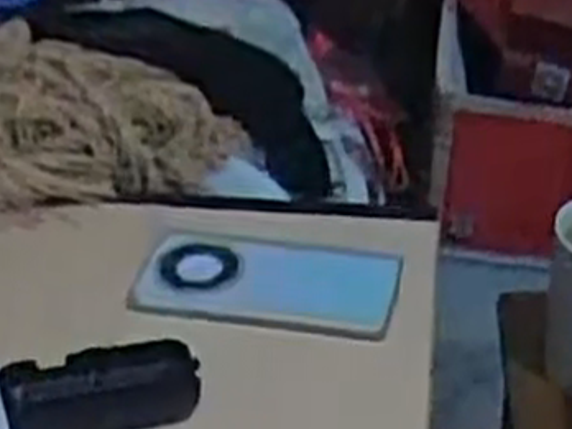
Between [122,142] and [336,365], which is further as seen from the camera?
[122,142]

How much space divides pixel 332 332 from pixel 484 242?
0.70 meters

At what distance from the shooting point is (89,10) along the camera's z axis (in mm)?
1380

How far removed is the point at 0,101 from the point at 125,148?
91 mm

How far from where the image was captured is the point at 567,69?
5.005 feet

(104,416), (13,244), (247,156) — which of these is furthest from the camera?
(247,156)

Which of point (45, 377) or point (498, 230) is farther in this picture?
point (498, 230)

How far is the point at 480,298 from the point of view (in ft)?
4.83

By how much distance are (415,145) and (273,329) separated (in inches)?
24.05

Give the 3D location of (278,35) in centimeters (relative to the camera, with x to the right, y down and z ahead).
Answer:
(-0.7, -19.1, 137.2)

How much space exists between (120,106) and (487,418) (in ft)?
2.47

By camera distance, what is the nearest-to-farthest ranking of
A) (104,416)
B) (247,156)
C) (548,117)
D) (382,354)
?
1. (104,416)
2. (382,354)
3. (247,156)
4. (548,117)

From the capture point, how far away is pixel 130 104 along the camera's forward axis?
0.92 meters

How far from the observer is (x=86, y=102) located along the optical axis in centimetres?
91.2

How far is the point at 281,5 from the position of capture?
144.9cm

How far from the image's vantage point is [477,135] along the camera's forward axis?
1.42 m

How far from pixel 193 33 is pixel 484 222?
1.277 feet

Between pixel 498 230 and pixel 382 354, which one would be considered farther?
pixel 498 230

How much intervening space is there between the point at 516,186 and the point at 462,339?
0.19m

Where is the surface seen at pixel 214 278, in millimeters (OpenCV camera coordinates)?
(-45, 41, 818)

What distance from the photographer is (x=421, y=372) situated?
782 mm

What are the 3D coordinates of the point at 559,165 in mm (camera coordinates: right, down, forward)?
(313, -57, 1432)

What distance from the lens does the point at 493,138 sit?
4.687ft
